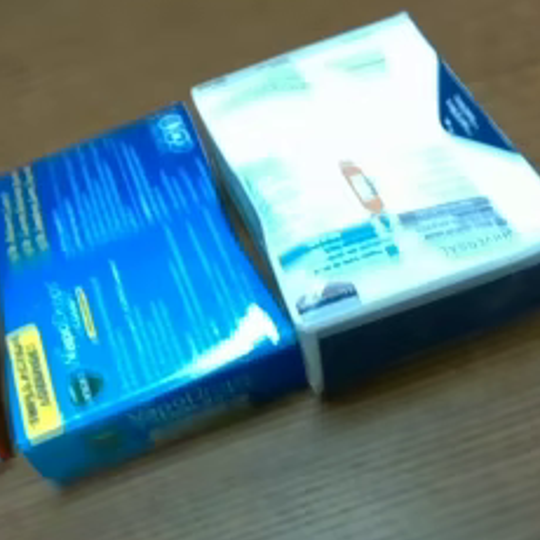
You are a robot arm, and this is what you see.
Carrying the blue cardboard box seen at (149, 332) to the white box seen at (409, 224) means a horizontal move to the right in the frame.
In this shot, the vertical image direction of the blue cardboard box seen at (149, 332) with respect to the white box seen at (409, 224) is down.
